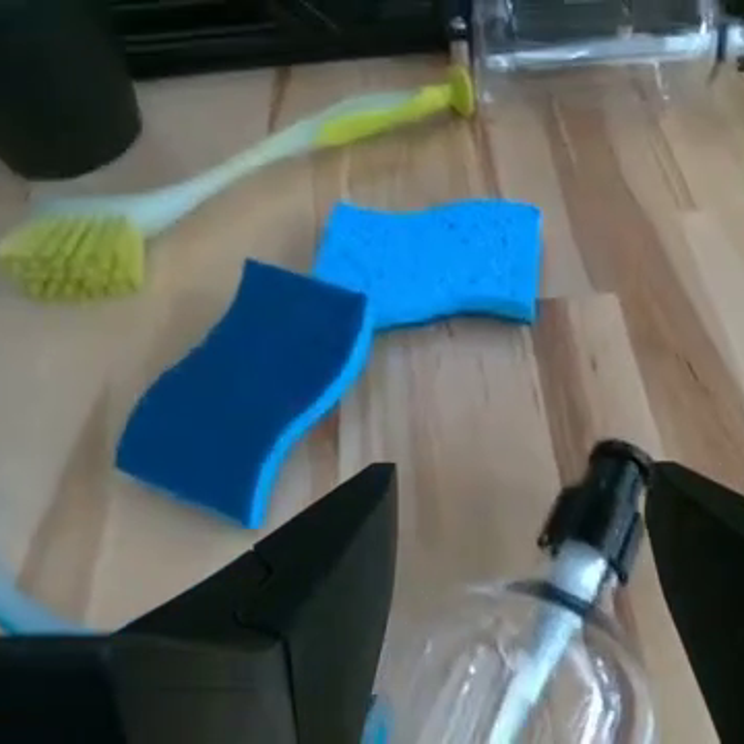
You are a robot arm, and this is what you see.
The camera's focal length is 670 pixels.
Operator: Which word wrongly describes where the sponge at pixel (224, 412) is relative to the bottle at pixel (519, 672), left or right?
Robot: Right.
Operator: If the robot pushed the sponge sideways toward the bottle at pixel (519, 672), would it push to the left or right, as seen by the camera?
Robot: Right.
